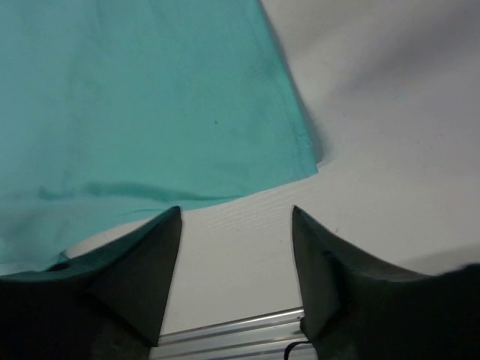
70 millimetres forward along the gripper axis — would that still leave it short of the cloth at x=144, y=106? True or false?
True.
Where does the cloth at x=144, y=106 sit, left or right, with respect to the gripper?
Left.
